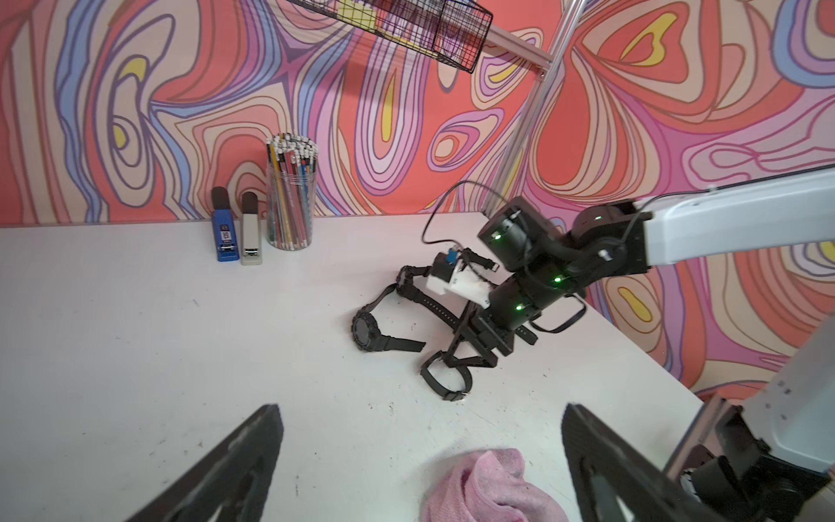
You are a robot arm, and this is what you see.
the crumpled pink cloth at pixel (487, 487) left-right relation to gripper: right
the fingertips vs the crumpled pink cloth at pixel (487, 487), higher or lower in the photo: higher
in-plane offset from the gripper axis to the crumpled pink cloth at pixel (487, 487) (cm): right by 6.9; down by 24.0
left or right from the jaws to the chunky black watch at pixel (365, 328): left
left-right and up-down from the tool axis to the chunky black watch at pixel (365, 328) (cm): left by 7.9; down by 19.7
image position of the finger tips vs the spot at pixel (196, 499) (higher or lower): higher
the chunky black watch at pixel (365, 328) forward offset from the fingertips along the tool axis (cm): 28.2
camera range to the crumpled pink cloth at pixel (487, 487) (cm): 29.4
